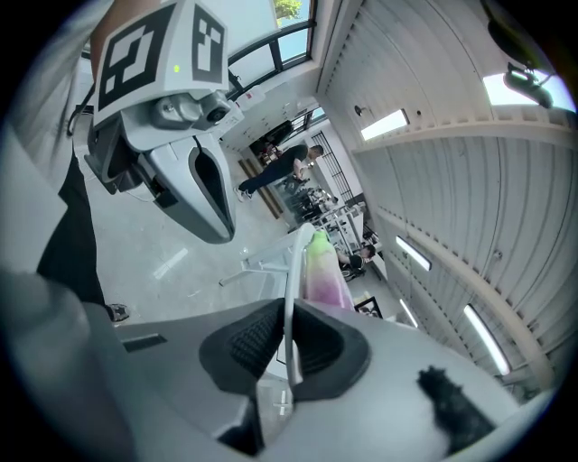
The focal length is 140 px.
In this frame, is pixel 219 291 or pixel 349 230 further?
pixel 349 230

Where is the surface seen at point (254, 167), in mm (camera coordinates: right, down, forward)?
(-1004, -1806, 3583)

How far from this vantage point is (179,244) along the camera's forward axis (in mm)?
949

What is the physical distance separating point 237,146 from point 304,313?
11.795ft

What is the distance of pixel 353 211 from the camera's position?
11.251 feet

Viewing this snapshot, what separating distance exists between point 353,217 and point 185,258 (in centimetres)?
366.6

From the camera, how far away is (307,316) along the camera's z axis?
8.2cm

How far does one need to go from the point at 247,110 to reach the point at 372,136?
203.4 centimetres

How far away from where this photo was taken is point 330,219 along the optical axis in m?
3.644

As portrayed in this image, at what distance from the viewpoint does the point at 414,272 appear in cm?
271.1

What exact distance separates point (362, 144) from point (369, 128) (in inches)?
44.89

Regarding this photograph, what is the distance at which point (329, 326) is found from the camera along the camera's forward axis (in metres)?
0.062

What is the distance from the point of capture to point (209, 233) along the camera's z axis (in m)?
0.110

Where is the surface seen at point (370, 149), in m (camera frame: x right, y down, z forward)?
(1.637, -1.661, 2.284)

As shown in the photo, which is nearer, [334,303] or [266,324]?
[266,324]

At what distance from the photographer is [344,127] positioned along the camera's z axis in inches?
112.10

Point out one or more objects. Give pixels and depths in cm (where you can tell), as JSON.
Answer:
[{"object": "plate", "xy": [292, 272]}, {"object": "eggplant", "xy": [324, 272], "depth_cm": 12.5}]

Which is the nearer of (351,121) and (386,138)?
(386,138)
